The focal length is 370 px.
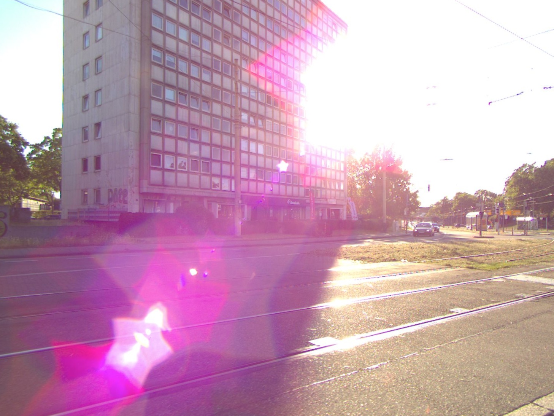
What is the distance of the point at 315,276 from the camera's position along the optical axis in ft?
28.5

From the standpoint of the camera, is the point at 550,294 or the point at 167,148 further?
the point at 167,148

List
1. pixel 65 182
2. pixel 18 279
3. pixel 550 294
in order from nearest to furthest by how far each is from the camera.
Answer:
pixel 550 294 < pixel 18 279 < pixel 65 182

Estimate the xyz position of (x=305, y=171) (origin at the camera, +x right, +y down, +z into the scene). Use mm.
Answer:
(4155, -5256, 56059)

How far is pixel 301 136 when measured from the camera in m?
51.3

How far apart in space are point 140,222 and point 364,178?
55.5 meters

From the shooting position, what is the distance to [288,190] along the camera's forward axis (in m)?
48.5

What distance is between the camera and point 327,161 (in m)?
57.2

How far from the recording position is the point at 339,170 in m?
59.8

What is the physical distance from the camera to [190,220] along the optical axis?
25.3 m

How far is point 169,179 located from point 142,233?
11522mm

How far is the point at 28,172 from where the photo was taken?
142 feet

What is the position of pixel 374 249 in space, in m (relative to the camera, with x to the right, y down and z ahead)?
(4.07, 1.67, 16.12)

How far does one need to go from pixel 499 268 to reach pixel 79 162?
3579cm

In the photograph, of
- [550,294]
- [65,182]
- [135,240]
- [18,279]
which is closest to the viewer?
[550,294]

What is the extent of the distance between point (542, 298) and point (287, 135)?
42689mm

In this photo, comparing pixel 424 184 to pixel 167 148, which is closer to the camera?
pixel 167 148

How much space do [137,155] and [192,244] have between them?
15349 mm

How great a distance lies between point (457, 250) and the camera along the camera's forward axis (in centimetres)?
1668

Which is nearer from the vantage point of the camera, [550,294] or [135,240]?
[550,294]

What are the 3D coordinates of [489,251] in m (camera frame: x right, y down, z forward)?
(9.23, 1.81, 17.08)

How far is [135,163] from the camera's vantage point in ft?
102

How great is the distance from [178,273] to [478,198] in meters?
36.4
